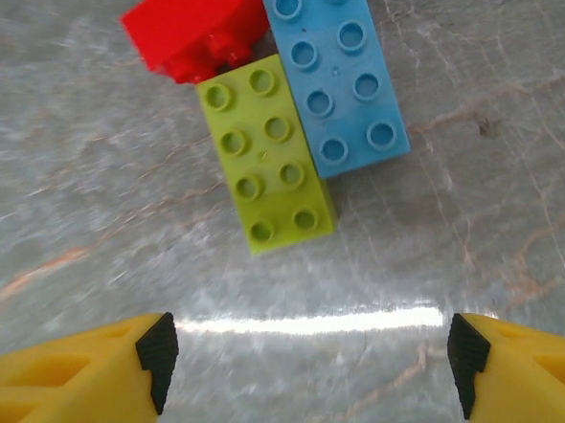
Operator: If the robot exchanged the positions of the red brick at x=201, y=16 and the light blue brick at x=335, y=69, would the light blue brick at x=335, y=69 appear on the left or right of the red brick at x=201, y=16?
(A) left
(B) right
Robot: (A)
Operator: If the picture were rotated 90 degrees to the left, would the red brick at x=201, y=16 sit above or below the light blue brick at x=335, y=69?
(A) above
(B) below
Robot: (B)
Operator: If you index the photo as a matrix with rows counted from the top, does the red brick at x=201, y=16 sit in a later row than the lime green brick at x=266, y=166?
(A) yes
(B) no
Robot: (B)
